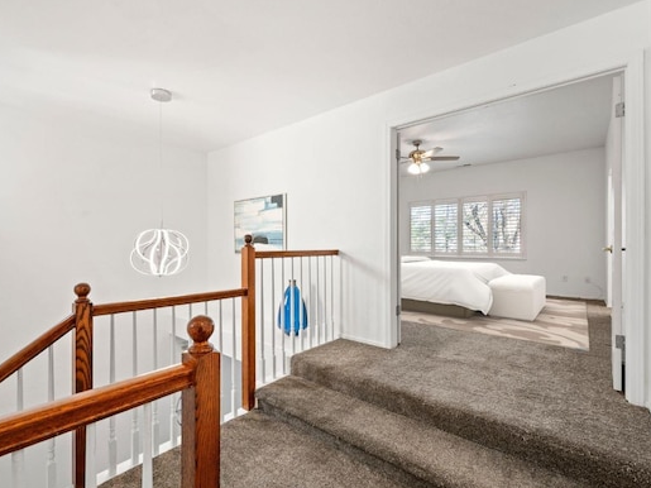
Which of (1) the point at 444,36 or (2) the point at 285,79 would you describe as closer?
(1) the point at 444,36

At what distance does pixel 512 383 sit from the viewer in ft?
7.48

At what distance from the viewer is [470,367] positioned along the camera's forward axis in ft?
8.40

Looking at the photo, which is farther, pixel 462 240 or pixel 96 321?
pixel 462 240

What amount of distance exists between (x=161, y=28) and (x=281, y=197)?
2040mm

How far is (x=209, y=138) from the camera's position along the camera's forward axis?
4.24 m

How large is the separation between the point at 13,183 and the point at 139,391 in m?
3.69

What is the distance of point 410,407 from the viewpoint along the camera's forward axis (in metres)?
2.12

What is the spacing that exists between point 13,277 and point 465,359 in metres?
4.19

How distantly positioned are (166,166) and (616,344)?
4.75 m

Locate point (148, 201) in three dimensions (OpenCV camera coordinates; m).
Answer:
(-2.27, -0.54, 4.29)

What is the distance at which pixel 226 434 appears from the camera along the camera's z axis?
213 centimetres

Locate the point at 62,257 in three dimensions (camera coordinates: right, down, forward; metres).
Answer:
(-2.84, 0.14, 3.56)

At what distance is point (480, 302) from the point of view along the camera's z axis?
13.6 feet

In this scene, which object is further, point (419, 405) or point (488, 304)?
point (488, 304)

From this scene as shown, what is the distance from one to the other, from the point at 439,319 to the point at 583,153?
3764mm

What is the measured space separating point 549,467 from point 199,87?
3.40 metres

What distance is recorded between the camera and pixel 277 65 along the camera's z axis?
2571 millimetres

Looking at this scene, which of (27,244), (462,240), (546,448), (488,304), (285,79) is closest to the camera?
(546,448)

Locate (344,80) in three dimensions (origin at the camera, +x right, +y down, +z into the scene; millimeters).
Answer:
(144, -1331, 2840)

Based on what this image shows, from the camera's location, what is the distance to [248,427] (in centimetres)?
221

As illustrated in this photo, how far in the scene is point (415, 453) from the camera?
1.79 m

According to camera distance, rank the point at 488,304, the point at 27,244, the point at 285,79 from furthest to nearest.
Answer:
the point at 488,304 → the point at 27,244 → the point at 285,79
